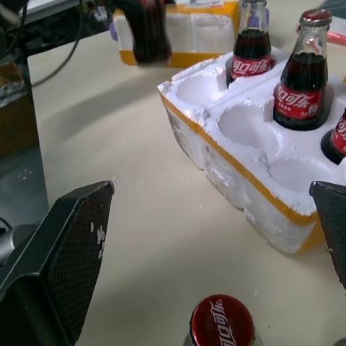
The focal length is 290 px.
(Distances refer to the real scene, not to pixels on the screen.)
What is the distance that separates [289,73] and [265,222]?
5.90 inches

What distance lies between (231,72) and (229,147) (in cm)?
14.9

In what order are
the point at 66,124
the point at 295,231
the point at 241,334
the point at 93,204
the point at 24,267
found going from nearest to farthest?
the point at 24,267 → the point at 93,204 → the point at 241,334 → the point at 295,231 → the point at 66,124

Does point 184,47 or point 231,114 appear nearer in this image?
point 231,114

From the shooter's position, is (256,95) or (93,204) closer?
(93,204)

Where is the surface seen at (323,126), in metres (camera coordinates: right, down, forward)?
(0.162, -0.050, 0.305)

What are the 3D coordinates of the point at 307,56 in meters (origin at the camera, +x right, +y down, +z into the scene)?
(0.128, -0.111, 0.269)

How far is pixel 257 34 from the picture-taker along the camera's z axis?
33.6 centimetres

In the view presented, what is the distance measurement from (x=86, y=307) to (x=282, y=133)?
28.6 cm

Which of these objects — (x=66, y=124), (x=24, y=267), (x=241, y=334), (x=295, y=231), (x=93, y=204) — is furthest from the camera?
(x=66, y=124)

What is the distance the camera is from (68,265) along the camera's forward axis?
0.211ft

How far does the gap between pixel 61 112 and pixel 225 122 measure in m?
0.348

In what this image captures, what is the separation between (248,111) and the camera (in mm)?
322

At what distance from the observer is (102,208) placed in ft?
0.288

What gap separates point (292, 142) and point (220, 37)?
0.980 ft

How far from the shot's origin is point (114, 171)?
1.373 ft

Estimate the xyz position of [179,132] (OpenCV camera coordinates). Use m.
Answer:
(0.008, -0.053, 0.370)

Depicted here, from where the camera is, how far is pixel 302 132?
306mm

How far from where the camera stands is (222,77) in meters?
0.364

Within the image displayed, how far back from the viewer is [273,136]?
0.310 m

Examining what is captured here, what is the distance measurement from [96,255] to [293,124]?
0.930 feet

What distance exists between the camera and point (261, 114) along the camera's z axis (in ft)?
1.045

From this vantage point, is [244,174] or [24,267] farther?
[244,174]
